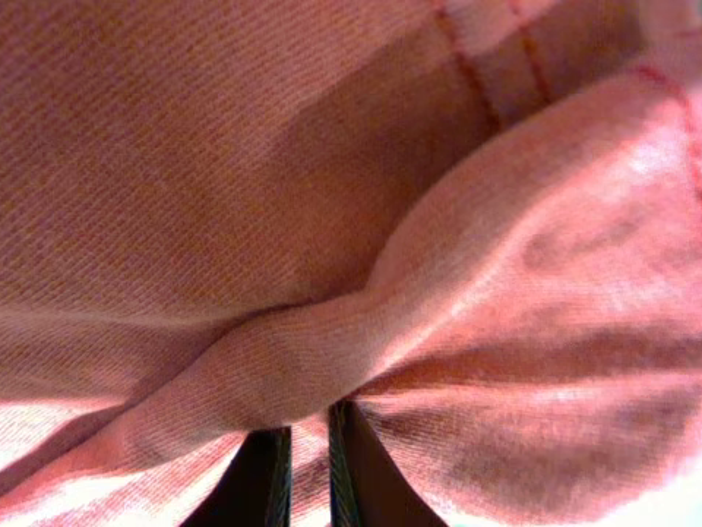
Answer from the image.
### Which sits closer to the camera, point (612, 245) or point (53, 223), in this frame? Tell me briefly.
Point (53, 223) sits closer.

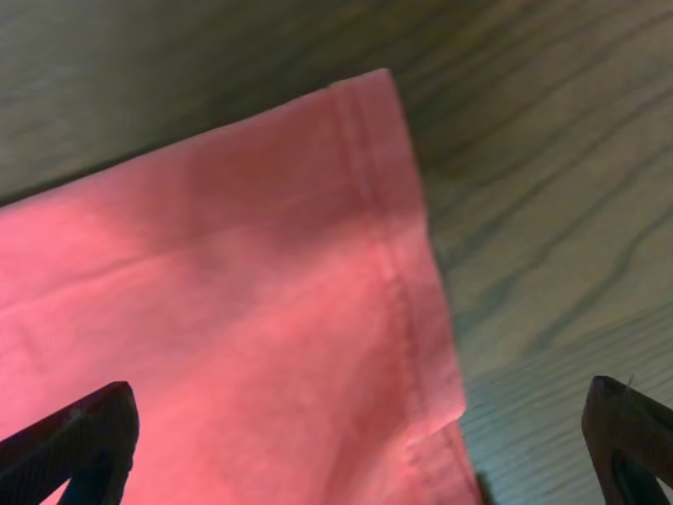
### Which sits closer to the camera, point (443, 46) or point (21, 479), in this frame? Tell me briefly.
Point (21, 479) sits closer.

